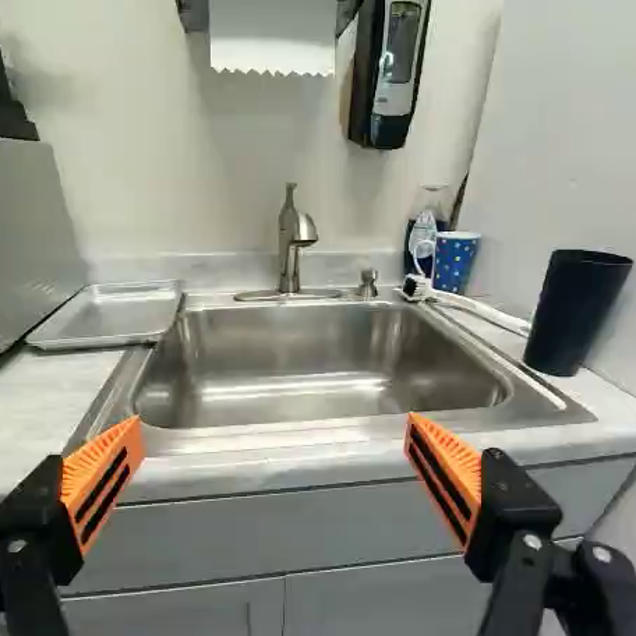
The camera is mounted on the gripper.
Along the camera's depth axis, the blue dotted cup at pixel (455, 247) relative to the dark tumbler-like cup at pixel (585, 279) is farther.
To be horizontally centred in the photo, the dark tumbler-like cup at pixel (585, 279) would need to move left.
In the frame, the blue dotted cup at pixel (455, 247) relative to the tray at pixel (108, 314) is on the right.
the depth move for the dark tumbler-like cup at pixel (585, 279) to reach the tray at pixel (108, 314), relative to the camera, is farther
